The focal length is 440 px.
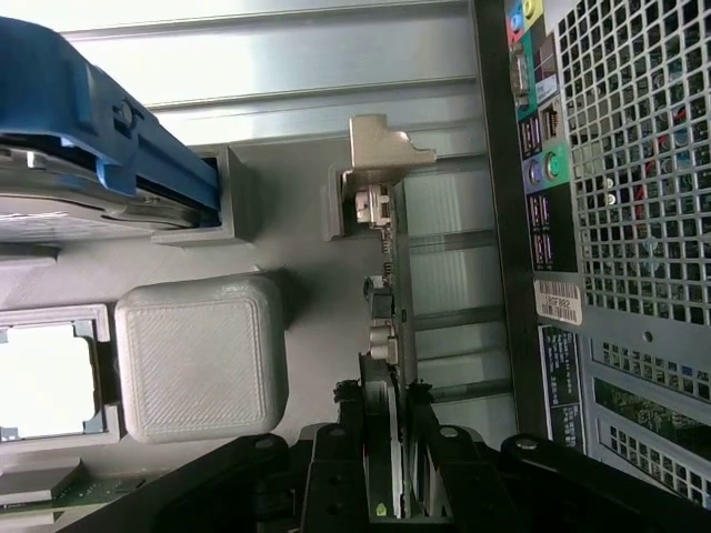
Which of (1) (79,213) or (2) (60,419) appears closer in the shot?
(1) (79,213)

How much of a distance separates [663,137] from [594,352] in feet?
0.371

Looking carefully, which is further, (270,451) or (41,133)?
(270,451)

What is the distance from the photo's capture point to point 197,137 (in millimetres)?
218

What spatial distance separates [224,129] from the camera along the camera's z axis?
0.219m

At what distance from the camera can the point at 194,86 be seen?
217 mm

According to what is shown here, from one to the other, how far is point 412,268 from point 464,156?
0.208 feet

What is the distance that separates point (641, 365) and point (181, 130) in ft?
0.740

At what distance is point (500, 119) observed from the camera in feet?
0.683

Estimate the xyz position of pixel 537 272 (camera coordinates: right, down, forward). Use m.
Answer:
(0.088, 0.000, 0.210)

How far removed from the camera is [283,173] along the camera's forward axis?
21.6 centimetres

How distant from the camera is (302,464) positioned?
99 millimetres

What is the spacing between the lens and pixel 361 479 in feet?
0.275

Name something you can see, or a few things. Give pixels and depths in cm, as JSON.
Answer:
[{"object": "open black computer case", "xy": [644, 168], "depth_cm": 13.5}, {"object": "silver hard drive", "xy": [67, 194], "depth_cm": 8.7}, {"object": "thin black gpu", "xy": [383, 322], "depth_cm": 15.4}, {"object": "grey moulded tray", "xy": [301, 284], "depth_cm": 21.9}]

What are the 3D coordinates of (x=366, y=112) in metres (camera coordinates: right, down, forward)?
(0.006, -0.081, 0.222)

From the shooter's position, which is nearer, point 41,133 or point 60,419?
point 41,133

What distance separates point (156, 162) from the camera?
108 mm
